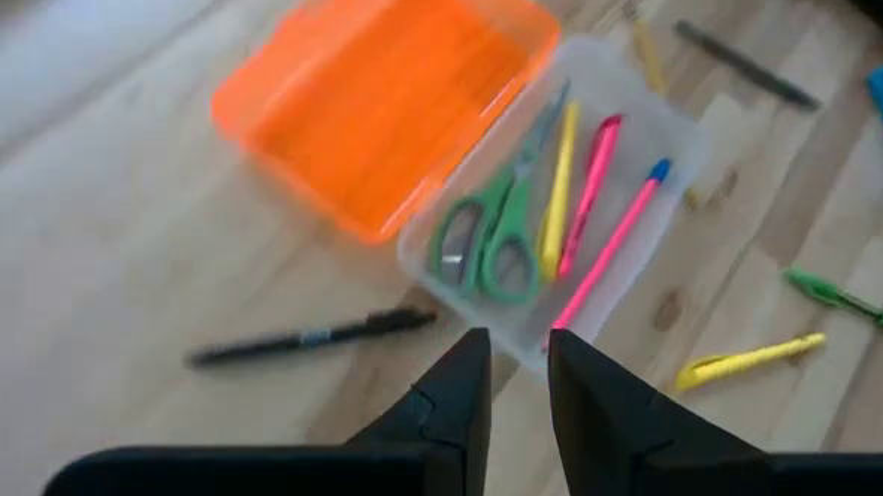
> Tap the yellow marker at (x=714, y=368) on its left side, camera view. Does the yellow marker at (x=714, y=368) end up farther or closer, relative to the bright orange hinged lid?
Farther.
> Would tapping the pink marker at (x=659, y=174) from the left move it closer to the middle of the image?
No.
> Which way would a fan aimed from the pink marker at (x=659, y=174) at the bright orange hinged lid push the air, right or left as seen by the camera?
Left.
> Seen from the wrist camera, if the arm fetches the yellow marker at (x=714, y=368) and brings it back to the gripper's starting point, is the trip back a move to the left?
Yes.
